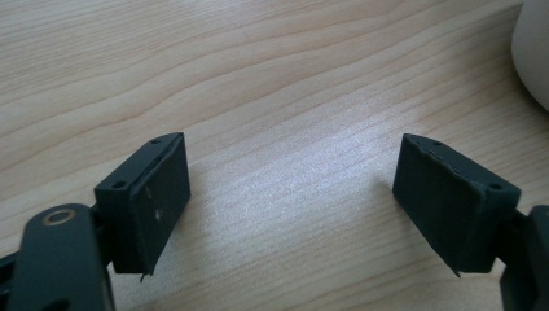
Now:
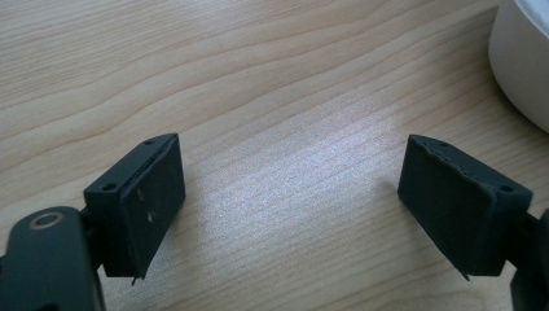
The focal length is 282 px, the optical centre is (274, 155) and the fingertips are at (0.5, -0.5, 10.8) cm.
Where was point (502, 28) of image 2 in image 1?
[526, 25]
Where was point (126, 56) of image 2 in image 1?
[155, 44]
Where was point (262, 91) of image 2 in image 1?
[287, 81]
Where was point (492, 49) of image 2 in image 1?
[515, 45]
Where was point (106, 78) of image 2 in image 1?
[137, 65]
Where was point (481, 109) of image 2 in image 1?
[503, 103]
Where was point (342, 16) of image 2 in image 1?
[365, 10]
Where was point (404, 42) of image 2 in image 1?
[427, 36]
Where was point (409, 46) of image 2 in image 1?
[432, 40]
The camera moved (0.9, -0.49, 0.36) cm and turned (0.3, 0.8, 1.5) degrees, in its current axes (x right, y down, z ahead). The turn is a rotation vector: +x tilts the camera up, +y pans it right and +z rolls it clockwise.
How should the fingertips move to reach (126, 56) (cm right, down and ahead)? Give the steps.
Same point in image 1: (155, 44)
Lens distortion: small
Without the rotation = (155, 44) rotated by (-0.3, -0.8, -1.5) degrees = (148, 48)
Disparity in x = 148 - 126 = 22 px
Pixels from centre = 148 - 274 = -126 px
Depth = (focal length * move right - pixels from centre * move ahead) / disparity = (282 * 0.9 - (-126) * 0.36) / 22 = (253.8 - (-45.36)) / 22 = 299.16 / 22 = 13.6 cm
Right of the camera = (x - centre x) * depth / focal length = (126 - 274) * 13.6 / 282 = -7.1 cm
Down from the camera = (y - centre y) * depth / focal length = (56 - 155) * 13.6 / 282 = -4.8 cm
From the fingertips = (right, down, depth) - fingertips = (-7.1, -4.8, 13.6) - (0.5, -0.5, 10.8) = (-7.6, -4.3, 2.8) cm
Would the fingertips close on that exact spot? no
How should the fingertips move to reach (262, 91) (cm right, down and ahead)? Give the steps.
Same point in image 1: (287, 81)
Lens distortion: small
Without the rotation = (287, 81) rotated by (-0.3, -0.8, -1.5) degrees = (281, 82)
Disparity in x = 281 - 262 = 19 px
Pixels from centre = 281 - 274 = 7 px
Depth = (focal length * move right - pixels from centre * move ahead) / disparity = (282 * 0.9 - 7 * 0.36) / 19 = (253.8 - 2.52) / 19 = 251.28 / 19 = 13.2 cm
Right of the camera = (x - centre x) * depth / focal length = (262 - 274) * 13.2 / 282 = -0.6 cm
Down from the camera = (y - centre y) * depth / focal length = (91 - 155) * 13.2 / 282 = -3.0 cm
From the fingertips = (right, down, depth) - fingertips = (-0.6, -3.0, 13.2) - (0.5, -0.5, 10.8) = (-1.1, -2.5, 2.4) cm
Would the fingertips close on that exact spot? no
